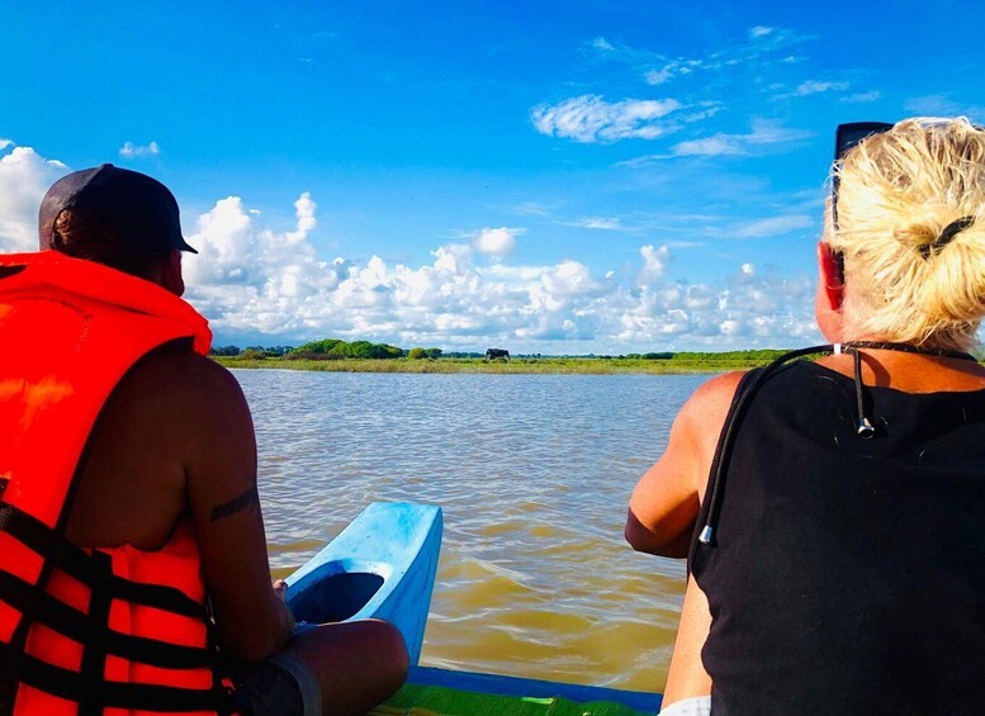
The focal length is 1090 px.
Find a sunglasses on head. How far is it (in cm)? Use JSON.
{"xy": [846, 145], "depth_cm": 139.5}
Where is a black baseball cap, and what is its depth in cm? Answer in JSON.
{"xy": [117, 208], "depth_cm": 149.3}
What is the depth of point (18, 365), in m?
1.37
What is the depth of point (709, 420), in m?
1.33
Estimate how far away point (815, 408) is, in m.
1.25
